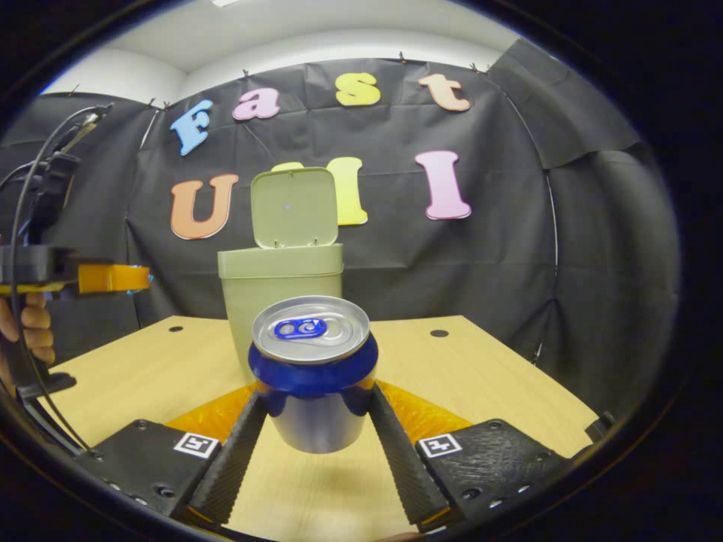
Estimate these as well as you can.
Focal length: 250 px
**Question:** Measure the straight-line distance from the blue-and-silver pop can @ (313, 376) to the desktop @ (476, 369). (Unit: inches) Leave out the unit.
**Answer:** 19

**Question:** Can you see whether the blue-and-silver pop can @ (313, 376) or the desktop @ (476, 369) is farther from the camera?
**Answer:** desktop

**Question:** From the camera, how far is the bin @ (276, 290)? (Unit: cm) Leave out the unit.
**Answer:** 33

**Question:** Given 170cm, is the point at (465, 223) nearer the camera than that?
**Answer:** yes

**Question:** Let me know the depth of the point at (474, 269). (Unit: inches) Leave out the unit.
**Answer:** 32

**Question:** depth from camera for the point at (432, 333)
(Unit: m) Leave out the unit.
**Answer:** 0.66

